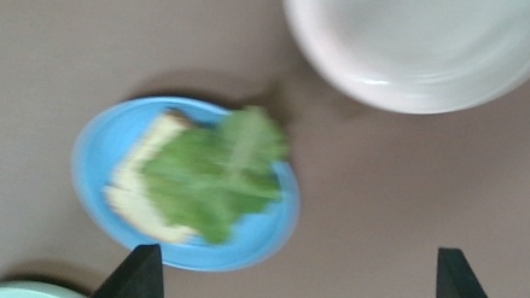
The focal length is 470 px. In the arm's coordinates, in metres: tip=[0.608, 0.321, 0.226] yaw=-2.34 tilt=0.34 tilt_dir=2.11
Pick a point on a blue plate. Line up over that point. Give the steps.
Blue plate: pixel (94, 185)
Going straight down, the gripper lands at: (343, 43)
Error right in the picture ≈ -0.231 m
Error up in the picture ≈ -0.142 m
Picture right, in the arm's axes = (cos(yaw), sin(yaw)) = (cos(-2.34), sin(-2.34)) = (-0.696, -0.718)
Picture up, in the arm's axes = (-sin(yaw), cos(yaw)) = (0.718, -0.696)
Move = error right × picture right + error up × picture up = -0.231 × (-0.696, -0.718) + (-0.142) × (0.718, -0.696) = (0.059, 0.265) m
New position = tip + move = (0.608, 0.321) + (0.059, 0.265) = (0.667, 0.586) m
Length of the move = √(0.059² + 0.265²) = 0.271 m
Already lined up (within 0.02 m)? 0.271 ≥ 0.02, so no
